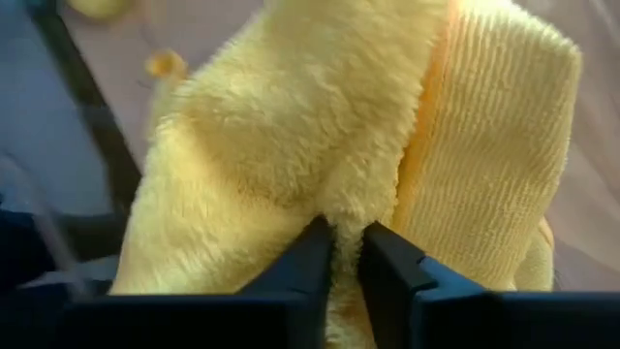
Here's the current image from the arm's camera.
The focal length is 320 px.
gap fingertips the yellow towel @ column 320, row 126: 4 centimetres
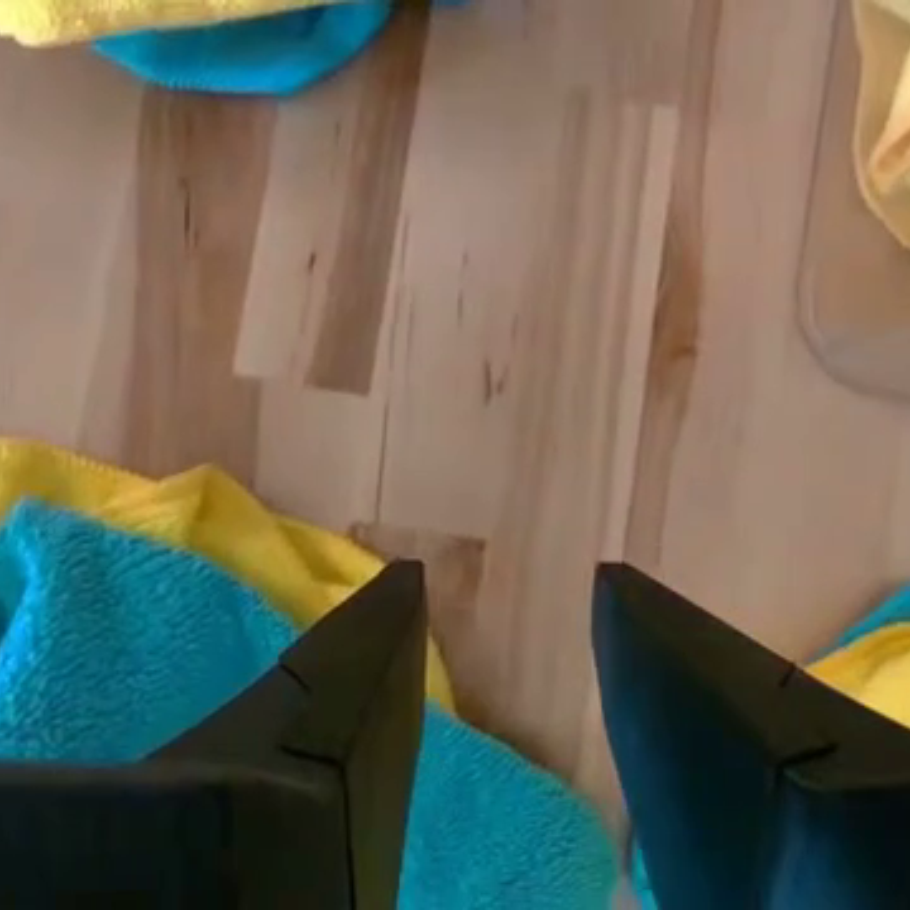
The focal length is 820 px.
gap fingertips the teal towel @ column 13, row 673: 14 centimetres
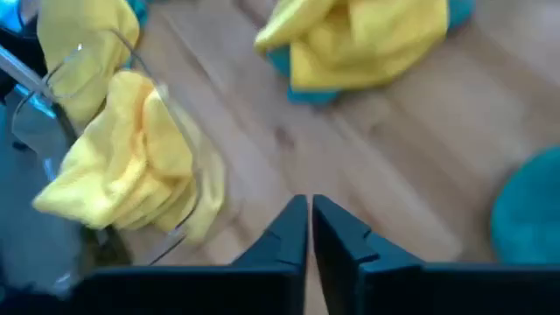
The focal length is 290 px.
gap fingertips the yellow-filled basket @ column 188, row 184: 25 centimetres
